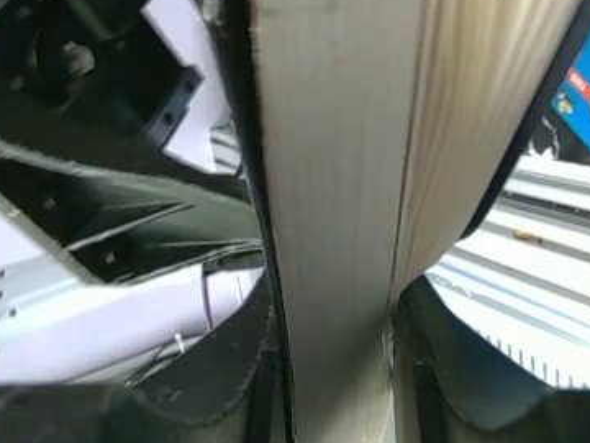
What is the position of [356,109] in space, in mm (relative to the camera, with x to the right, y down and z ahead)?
(9, -15, 87)

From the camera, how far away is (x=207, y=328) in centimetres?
9.8

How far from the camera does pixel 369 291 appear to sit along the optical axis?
0.365 ft

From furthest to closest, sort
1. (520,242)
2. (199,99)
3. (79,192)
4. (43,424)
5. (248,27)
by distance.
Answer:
(199,99) → (520,242) → (79,192) → (248,27) → (43,424)

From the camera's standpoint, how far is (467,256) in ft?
1.58

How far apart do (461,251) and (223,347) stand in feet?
1.37

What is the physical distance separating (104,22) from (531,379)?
20.8 centimetres

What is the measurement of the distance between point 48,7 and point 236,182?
0.10m

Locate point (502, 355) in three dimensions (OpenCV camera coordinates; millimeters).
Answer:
(27, 18, 84)

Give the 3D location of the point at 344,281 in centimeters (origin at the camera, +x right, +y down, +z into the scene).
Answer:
(0.8, 1.0, 10.7)

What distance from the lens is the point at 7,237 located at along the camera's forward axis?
2.777 feet

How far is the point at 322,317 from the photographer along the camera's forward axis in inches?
4.32

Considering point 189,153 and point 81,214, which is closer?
point 81,214

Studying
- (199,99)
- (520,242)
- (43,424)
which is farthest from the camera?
(199,99)

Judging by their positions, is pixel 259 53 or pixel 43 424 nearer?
pixel 43 424

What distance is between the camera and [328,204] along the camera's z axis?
95mm

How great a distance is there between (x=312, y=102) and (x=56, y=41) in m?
0.17

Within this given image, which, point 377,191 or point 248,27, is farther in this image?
point 377,191

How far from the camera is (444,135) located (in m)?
0.10

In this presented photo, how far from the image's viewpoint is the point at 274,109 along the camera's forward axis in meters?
0.08

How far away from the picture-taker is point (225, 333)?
99 millimetres

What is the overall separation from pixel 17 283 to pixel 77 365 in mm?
368

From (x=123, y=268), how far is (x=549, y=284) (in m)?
0.29
